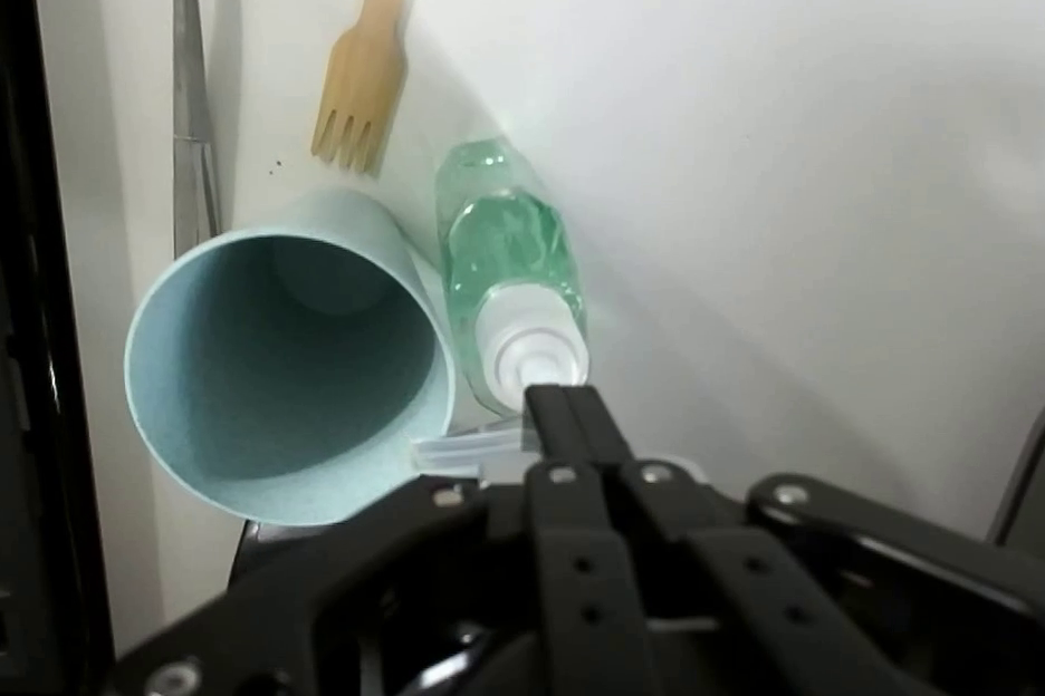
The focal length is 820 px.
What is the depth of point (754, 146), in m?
0.321
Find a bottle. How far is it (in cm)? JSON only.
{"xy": [492, 331], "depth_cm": 19.9}
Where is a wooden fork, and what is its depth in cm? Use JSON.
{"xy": [358, 92], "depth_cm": 31.2}
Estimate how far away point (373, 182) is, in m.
0.329
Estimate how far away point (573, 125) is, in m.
0.319
